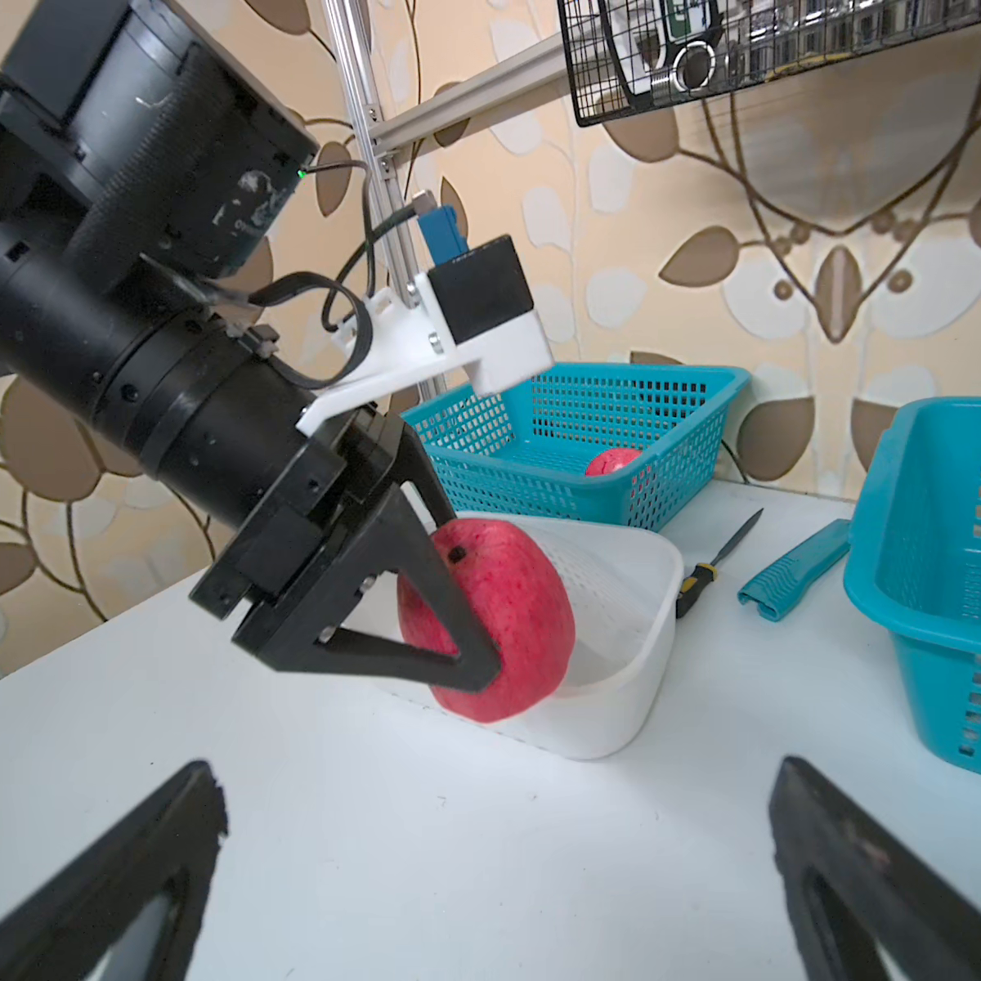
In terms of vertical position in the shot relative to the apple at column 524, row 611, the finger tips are further down.
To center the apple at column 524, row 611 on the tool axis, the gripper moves 14 mm to the right and 51 mm down.
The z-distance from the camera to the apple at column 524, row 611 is 216 mm.
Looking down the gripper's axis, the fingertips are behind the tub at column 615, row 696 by 157 mm.
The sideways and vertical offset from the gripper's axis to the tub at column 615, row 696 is 69 mm to the right and 143 mm down.
